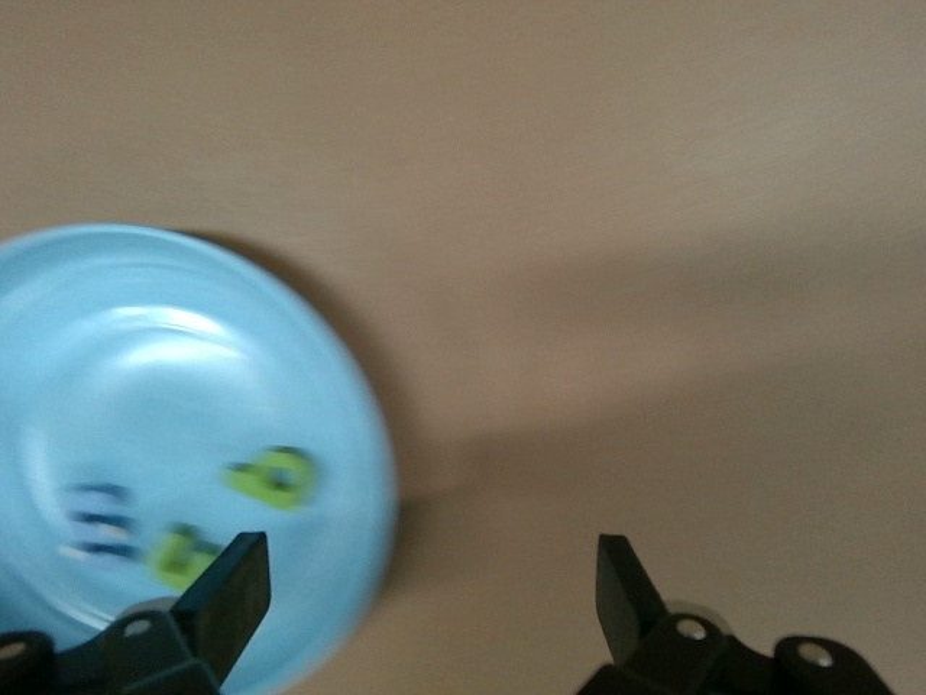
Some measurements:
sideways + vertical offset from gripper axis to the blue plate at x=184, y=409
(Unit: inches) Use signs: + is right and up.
(-4.3, 1.3)

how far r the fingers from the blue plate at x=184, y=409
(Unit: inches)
5.3

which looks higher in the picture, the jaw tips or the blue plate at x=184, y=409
the blue plate at x=184, y=409

